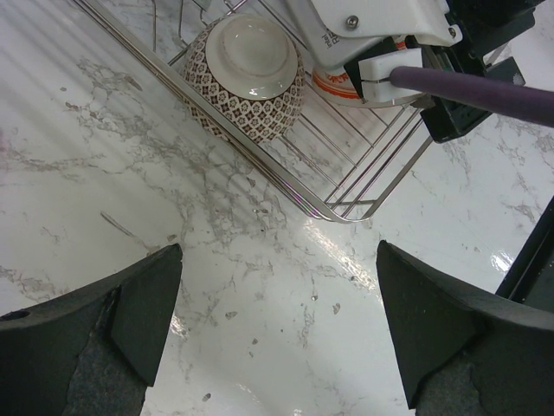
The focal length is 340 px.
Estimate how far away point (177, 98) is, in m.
0.330
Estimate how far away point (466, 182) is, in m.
0.392
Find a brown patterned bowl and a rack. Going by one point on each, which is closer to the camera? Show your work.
Brown patterned bowl: at (243, 62), depth ≈ 25.8 cm
Rack: at (343, 158), depth ≈ 36.1 cm
Depths: 25.8 < 36.1
Closer to the camera: brown patterned bowl
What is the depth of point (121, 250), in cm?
30.1
